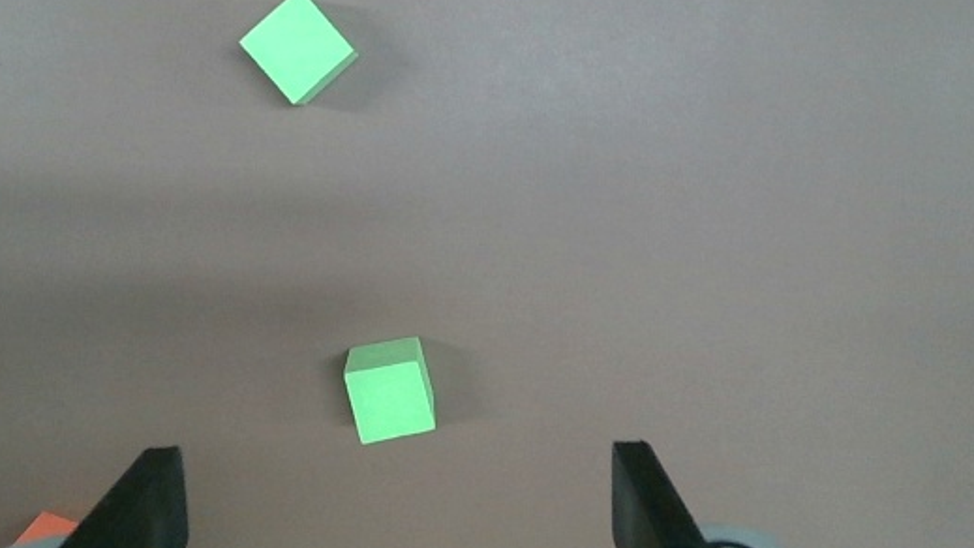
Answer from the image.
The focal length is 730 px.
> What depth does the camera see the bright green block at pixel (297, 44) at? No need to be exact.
53 cm
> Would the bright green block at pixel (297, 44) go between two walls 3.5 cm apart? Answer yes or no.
no
